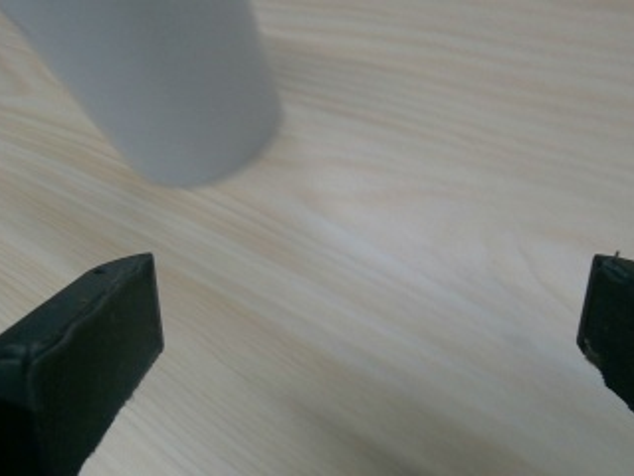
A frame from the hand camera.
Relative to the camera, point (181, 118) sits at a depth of 6.6 in.
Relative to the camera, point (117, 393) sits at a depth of 2.8 in.
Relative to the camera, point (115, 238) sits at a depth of 7.5 in.
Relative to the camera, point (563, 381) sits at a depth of 5.1 in.
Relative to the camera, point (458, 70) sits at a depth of 8.3 in.
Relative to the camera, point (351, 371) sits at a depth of 5.6 in.
